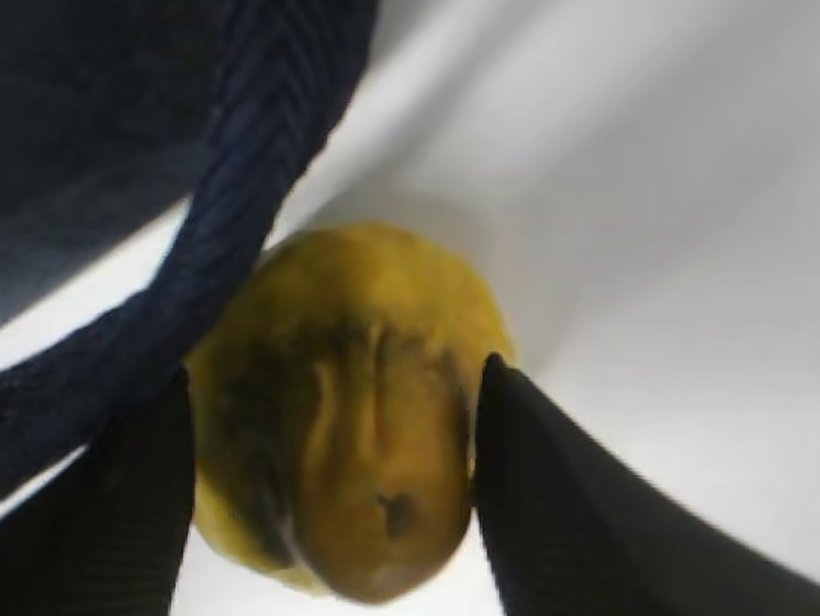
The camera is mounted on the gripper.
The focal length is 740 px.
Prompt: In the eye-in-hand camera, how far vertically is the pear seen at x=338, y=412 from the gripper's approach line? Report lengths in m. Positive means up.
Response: 0.007

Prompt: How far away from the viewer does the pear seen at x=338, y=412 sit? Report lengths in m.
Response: 0.110

